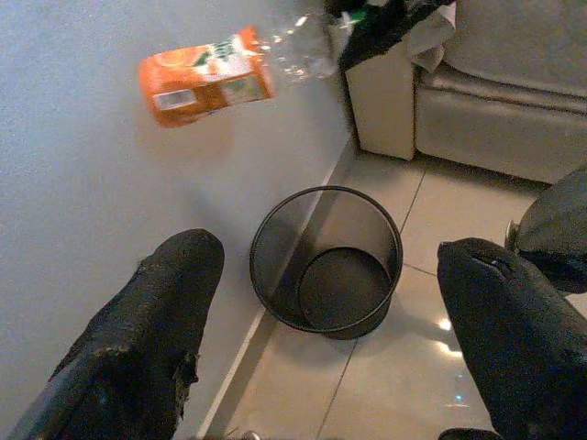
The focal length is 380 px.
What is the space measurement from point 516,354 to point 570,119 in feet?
2.345

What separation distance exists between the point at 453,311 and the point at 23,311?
1.214 ft

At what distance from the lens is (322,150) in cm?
79.9

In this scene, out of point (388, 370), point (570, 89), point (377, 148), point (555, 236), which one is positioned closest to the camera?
point (555, 236)

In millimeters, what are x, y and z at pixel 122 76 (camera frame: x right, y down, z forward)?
(-163, -135, 344)

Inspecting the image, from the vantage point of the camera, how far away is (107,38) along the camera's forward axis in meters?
0.324

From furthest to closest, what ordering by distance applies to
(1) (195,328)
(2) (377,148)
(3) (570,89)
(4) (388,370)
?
(2) (377,148)
(4) (388,370)
(3) (570,89)
(1) (195,328)

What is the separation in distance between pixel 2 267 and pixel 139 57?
0.218 m

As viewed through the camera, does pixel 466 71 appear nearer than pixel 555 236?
No

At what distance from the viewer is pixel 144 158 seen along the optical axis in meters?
0.393

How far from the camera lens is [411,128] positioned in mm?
840

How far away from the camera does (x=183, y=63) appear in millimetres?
286

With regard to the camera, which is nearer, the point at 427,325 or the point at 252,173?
the point at 252,173

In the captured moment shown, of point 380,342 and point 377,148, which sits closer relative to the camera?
point 380,342

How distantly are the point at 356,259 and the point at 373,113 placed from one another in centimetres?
33.2

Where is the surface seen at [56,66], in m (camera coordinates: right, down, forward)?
(-0.193, -0.125, 0.296)

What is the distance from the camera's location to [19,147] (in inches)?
11.44

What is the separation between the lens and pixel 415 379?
0.758m

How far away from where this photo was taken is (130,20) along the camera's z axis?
0.334 m

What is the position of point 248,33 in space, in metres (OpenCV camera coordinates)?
(-0.039, -0.144, 0.284)

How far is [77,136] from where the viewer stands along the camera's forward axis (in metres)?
0.327

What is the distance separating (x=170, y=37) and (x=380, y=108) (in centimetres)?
54.5

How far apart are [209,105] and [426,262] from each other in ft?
2.186
